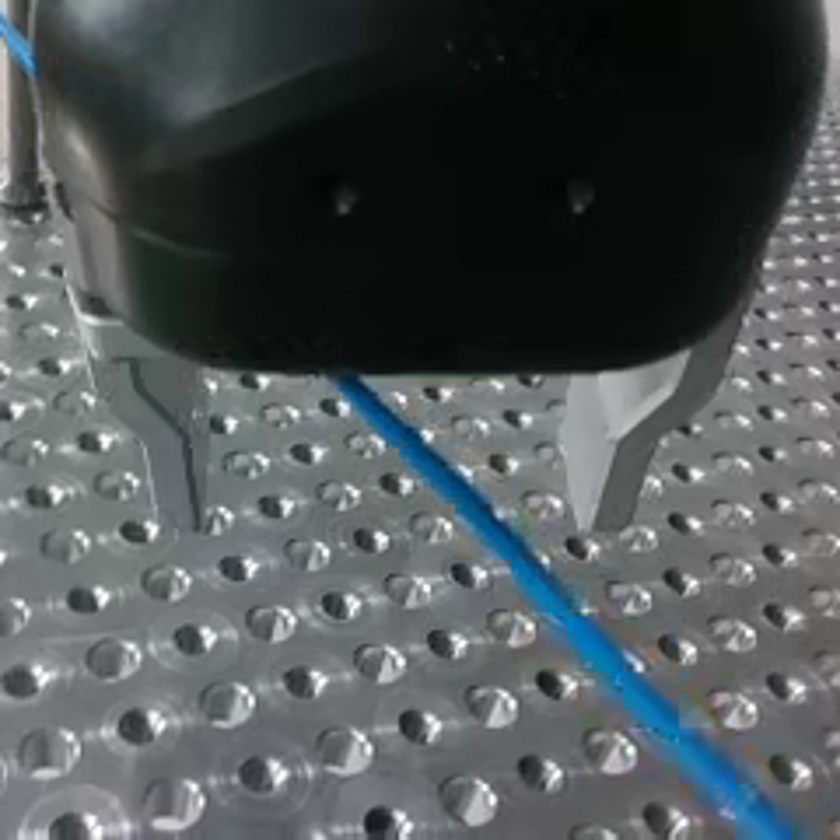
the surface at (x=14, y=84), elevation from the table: 0.03 m
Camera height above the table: 0.13 m
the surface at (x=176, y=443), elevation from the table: 0.04 m
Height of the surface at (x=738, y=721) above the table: 0.00 m
